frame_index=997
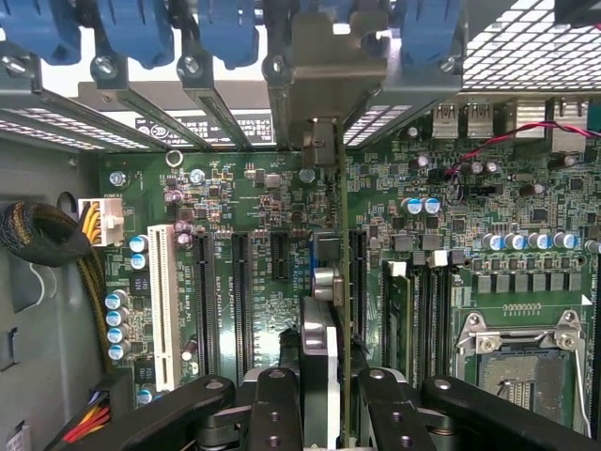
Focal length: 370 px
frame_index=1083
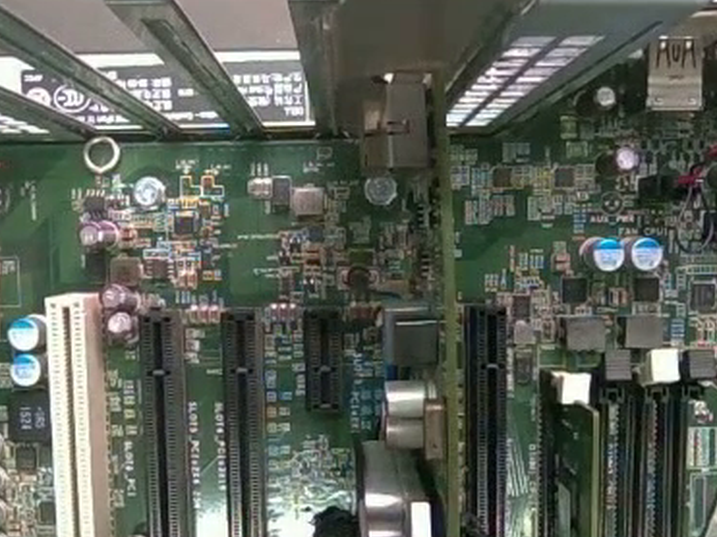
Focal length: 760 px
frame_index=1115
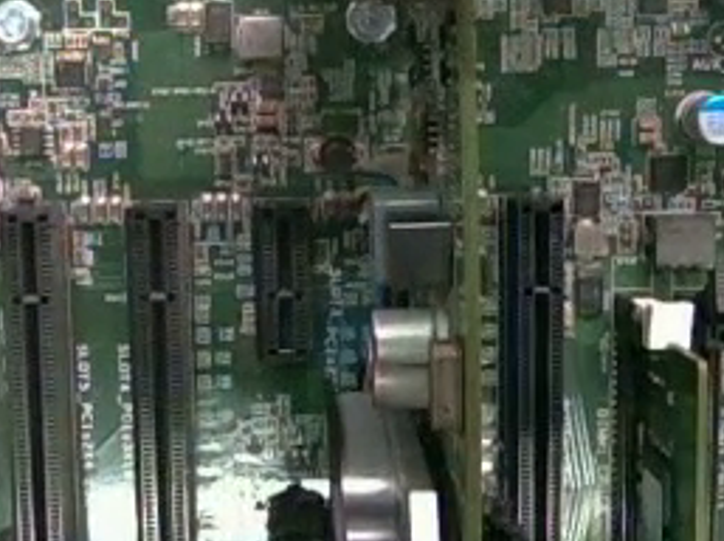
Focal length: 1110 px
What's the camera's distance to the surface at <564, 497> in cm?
19.3 cm.

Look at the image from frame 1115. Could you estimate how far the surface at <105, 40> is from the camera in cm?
17.9 cm.

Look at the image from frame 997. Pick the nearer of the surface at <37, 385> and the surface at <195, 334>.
The surface at <37, 385>.

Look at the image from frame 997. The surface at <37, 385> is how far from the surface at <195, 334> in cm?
7.2 cm.

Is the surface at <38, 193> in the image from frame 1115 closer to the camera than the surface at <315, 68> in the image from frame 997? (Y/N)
N.

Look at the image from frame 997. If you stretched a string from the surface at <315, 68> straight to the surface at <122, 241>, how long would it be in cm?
15.2 cm.

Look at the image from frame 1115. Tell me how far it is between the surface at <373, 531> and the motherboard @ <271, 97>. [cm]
8.6 cm.

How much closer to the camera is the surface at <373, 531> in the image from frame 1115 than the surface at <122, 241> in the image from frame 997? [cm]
7.7 cm.

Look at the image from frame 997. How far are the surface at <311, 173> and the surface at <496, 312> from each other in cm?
13.0 cm.

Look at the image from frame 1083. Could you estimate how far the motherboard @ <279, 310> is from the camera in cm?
19.4 cm.

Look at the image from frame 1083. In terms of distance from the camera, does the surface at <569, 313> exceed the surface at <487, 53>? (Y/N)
Y.

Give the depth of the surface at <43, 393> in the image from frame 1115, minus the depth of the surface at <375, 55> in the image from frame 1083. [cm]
7.3 cm.

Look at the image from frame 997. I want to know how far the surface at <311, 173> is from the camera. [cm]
19.7 cm.

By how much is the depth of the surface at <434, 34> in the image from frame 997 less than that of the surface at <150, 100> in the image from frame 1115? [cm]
10.4 cm.

